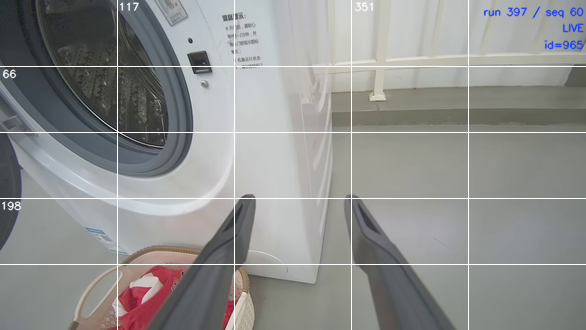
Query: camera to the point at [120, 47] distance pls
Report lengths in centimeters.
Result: approx. 59.9 centimetres
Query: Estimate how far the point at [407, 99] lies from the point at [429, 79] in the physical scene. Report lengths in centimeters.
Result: approx. 20.5 centimetres
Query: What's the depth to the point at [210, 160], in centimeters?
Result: approx. 34.2 centimetres
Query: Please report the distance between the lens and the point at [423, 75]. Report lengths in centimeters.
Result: approx. 114.5 centimetres
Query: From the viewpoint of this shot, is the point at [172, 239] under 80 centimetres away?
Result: yes
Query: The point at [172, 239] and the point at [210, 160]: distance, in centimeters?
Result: approx. 26.7 centimetres
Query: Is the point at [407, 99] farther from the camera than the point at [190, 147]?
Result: yes
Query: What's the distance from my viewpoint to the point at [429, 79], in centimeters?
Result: approx. 115.2 centimetres
